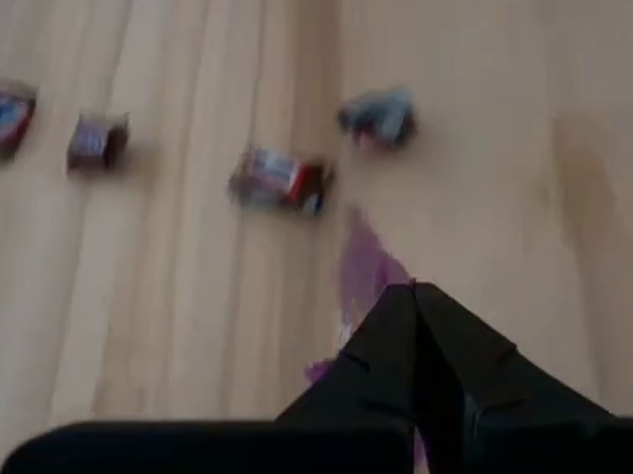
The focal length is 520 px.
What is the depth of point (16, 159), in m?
0.31
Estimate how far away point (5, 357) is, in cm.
26.4
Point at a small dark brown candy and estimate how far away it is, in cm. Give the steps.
Pixel: (100, 138)
Edges: (69, 143), (126, 143)
Size in the image = 126 - 69 = 57 px
Real size ≈ 3.0 cm
Distance = focal length · real size / size in the image = 520 · 3.0 / 57 = 27.4 cm
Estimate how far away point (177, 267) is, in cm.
26.8
